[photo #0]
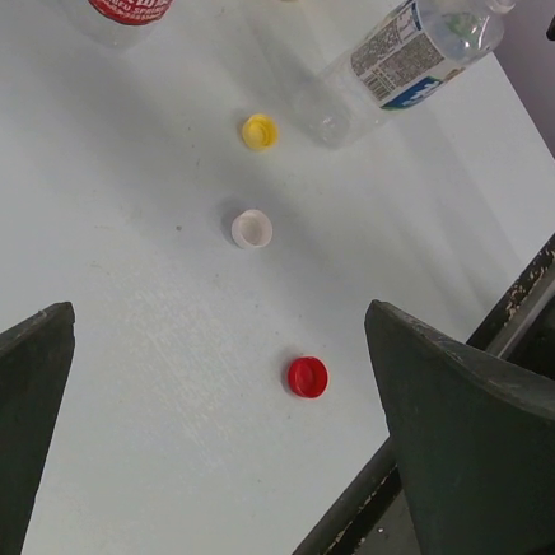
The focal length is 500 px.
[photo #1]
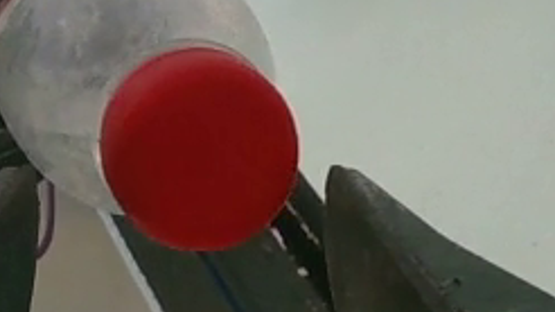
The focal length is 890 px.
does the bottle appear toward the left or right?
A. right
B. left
B.
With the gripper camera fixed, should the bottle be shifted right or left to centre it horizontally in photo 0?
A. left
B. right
A.
